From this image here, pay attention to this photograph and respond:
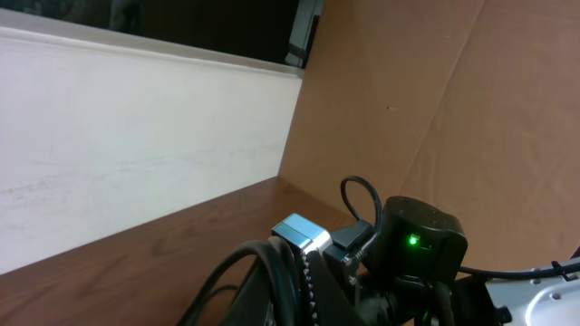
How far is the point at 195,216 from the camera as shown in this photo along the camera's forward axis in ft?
2.363

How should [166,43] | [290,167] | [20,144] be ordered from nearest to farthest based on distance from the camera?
[20,144], [166,43], [290,167]

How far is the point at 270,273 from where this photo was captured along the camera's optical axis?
3.01 inches

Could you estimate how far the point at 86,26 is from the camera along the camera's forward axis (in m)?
0.446

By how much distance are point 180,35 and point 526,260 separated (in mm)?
986

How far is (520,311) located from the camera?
0.762 feet

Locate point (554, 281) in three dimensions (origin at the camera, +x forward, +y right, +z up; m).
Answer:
(0.238, 0.214, -0.096)

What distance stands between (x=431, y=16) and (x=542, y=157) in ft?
1.414

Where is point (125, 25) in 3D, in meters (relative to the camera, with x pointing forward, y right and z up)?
(0.524, -0.299, 0.247)

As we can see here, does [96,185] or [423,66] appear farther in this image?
[423,66]

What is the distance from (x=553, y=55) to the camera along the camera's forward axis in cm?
64.0

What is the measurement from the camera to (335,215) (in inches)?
36.88

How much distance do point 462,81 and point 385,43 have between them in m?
0.226

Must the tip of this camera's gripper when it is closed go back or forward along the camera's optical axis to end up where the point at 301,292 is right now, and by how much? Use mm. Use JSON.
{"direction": "back", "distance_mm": 19}

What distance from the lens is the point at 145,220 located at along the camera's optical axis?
641 millimetres

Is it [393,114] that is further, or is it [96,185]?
[393,114]

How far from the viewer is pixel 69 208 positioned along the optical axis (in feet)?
1.609

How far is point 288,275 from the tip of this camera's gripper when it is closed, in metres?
0.018

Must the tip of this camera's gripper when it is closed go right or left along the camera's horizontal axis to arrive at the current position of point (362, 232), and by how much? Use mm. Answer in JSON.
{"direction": "right", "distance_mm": 54}

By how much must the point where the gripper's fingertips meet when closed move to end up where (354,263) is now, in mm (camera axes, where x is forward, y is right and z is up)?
(108, 44, -36)

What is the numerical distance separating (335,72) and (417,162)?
1.174 ft

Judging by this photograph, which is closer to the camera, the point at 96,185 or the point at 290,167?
the point at 96,185

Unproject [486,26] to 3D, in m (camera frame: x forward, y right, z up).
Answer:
(0.690, 0.460, 0.324)

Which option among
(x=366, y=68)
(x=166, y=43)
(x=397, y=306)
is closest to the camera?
(x=397, y=306)

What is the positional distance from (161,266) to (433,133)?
0.726 m

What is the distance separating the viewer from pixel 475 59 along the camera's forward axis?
712mm

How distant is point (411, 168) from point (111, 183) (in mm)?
737
